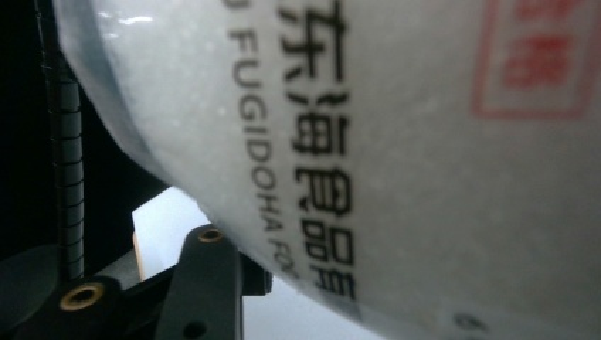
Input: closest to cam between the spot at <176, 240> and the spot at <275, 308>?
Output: It looks like the spot at <275, 308> is nearer.
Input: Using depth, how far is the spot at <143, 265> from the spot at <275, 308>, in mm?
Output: I get 168mm.
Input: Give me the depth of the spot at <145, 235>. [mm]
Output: About 349mm.
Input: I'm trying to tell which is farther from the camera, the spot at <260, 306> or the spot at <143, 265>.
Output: Probably the spot at <143, 265>.
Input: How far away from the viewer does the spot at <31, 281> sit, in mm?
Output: Close to 228mm.
